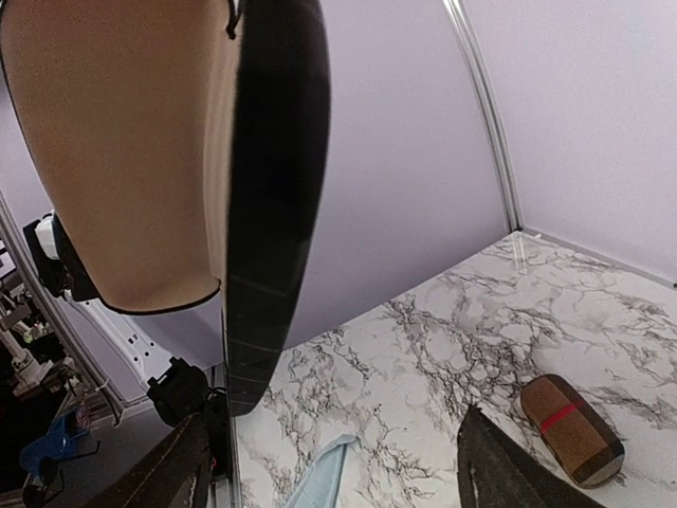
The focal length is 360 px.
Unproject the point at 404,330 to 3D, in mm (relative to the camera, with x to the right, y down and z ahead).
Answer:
(130, 138, 620)

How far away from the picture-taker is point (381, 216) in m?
0.742

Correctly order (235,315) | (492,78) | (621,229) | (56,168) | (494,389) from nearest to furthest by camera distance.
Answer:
(235,315) → (56,168) → (494,389) → (621,229) → (492,78)

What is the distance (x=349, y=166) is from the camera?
69.8cm

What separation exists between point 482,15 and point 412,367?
27.78 inches

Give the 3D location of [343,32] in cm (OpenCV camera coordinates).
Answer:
(2.6, -42.8, 62.6)

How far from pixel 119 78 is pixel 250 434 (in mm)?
552

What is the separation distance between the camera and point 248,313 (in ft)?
0.204

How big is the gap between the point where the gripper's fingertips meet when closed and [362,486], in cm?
35.5

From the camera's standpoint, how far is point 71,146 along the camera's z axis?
0.082m

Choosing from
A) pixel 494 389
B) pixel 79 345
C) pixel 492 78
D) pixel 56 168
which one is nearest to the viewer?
pixel 56 168

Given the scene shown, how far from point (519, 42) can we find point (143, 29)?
2.398 ft

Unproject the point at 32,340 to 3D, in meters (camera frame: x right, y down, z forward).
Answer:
(-1.014, 0.302, 0.929)

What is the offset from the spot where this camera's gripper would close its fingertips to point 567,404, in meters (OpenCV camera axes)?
(0.253, 0.112, 0.216)

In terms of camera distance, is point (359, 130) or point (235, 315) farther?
point (359, 130)

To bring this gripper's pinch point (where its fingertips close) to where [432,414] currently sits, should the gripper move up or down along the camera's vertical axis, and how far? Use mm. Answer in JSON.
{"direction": "down", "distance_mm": 160}

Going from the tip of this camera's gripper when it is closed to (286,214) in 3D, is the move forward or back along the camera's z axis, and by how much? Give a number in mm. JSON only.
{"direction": "back", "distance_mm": 48}

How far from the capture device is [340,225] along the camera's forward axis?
0.721 meters

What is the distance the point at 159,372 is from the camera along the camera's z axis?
0.460 m

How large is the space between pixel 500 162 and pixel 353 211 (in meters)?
0.377

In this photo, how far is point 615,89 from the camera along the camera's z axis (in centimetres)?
41.4

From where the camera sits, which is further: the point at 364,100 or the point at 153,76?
the point at 364,100

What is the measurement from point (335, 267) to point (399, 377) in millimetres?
285

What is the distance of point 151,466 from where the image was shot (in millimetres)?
64

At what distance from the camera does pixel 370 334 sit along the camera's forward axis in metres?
0.649

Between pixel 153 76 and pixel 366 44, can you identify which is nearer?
pixel 153 76

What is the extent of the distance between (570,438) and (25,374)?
4.790 feet
